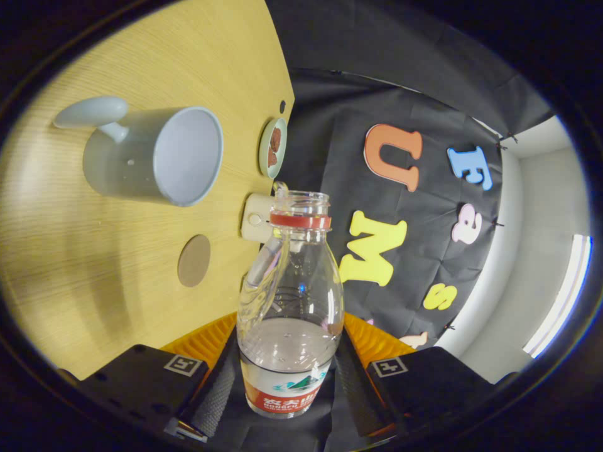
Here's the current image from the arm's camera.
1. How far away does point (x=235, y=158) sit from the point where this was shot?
41.0 centimetres
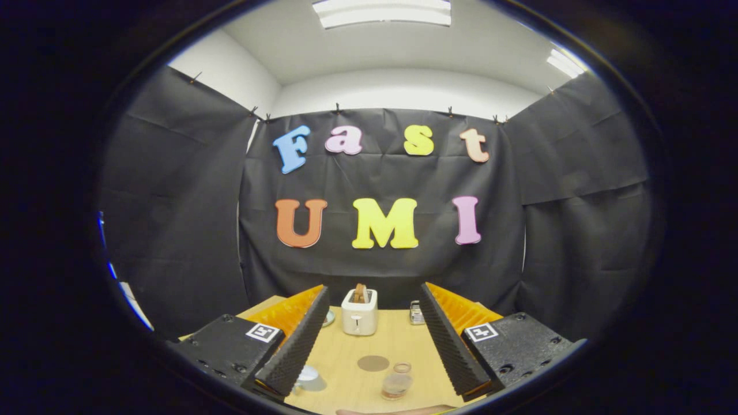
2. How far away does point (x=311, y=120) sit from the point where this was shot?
113.6 centimetres
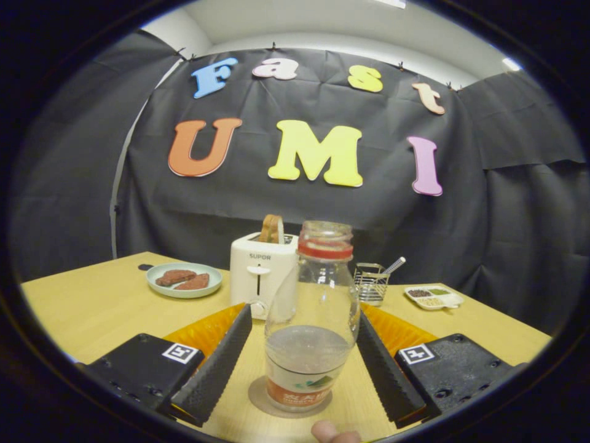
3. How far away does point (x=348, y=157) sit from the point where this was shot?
69.6 centimetres
